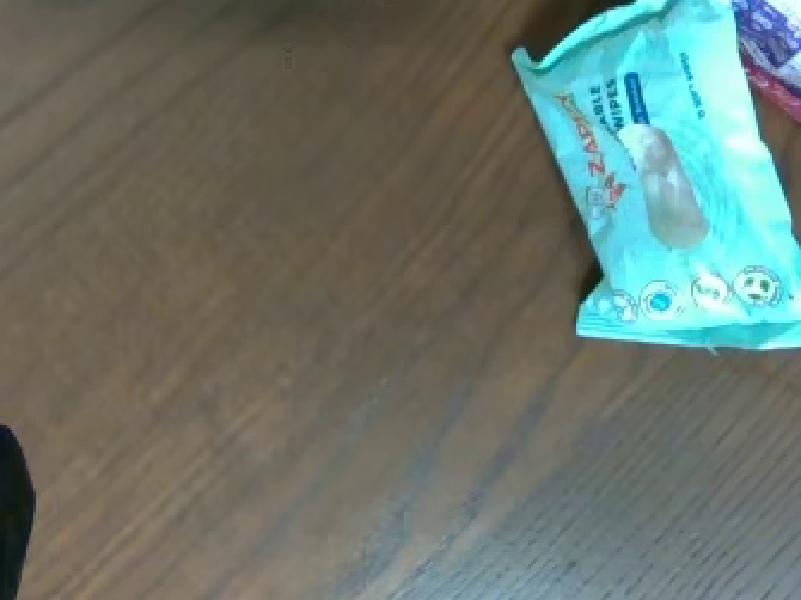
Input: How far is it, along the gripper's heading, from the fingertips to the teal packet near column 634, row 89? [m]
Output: around 0.172 meters
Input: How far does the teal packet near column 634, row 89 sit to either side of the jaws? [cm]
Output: right: 7.6 centimeters
